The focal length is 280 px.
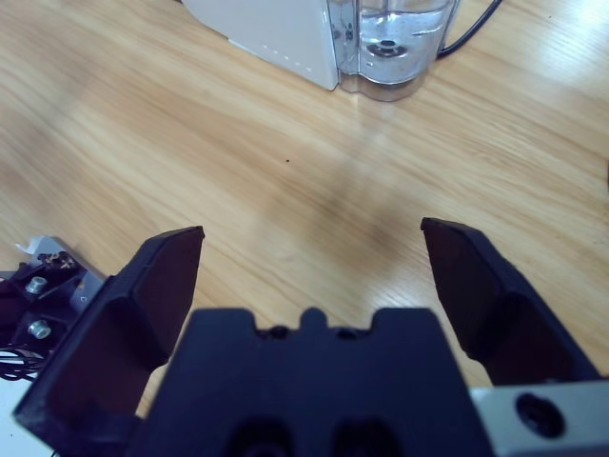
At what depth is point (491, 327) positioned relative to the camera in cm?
7.8

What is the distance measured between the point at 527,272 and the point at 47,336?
42.5cm

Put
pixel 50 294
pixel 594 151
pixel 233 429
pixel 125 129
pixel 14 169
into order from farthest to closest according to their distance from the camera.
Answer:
pixel 14 169
pixel 125 129
pixel 50 294
pixel 594 151
pixel 233 429

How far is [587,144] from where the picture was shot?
8.66 inches

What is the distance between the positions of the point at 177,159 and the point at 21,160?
0.693 ft

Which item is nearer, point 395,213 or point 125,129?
point 395,213

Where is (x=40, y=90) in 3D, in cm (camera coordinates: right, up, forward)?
(-32.7, 18.1, 32.7)

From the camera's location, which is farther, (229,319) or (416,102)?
(416,102)

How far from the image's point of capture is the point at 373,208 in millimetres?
246

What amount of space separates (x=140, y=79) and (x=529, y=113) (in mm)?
377

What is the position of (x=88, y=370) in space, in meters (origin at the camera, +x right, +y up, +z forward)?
(-0.049, -0.028, 0.061)

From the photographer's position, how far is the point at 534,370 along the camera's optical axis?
0.066 meters

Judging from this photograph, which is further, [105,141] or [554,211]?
[105,141]

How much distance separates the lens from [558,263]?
21.8 centimetres

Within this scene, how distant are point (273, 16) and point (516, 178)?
0.742ft

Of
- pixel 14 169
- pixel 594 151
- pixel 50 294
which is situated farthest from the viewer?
pixel 14 169

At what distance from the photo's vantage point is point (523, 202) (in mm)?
226

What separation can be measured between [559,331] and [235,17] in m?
0.299

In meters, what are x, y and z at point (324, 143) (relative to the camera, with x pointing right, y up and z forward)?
(0.011, 0.090, 0.259)

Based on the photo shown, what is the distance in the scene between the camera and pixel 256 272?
0.260 metres

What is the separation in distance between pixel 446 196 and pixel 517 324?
0.603ft

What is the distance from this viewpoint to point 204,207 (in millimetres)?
275

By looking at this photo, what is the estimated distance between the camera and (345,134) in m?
0.256
